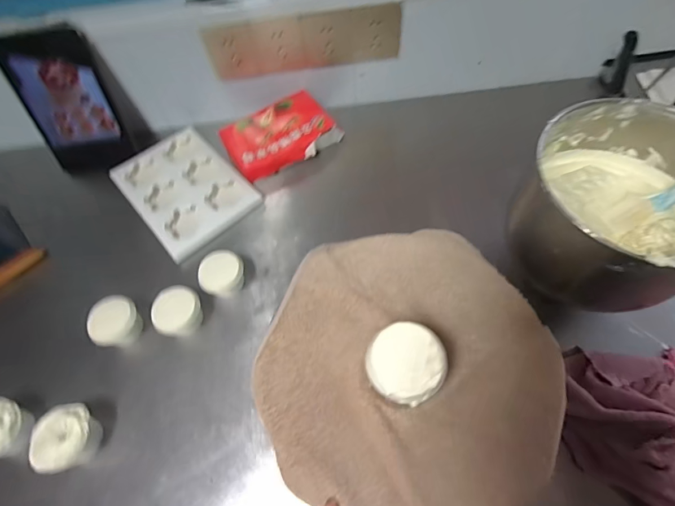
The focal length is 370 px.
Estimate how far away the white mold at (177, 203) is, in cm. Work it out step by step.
Edge pixels: (152, 145), (220, 234)
Physical span ≈ 20.2 cm
Apparent span = √((220 - 152)² + (234 - 145)²) = 112 px
Depth = focal length · physical span / apparent span = 370 · 20.2 / 112 = 66.7 cm
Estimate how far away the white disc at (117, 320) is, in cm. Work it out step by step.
Edge pixels: (86, 322), (142, 322)
Physical span ≈ 8.2 cm
Apparent span = 142 - 86 = 56 px
Depth = focal length · physical span / apparent span = 370 · 8.2 / 56 = 54.2 cm
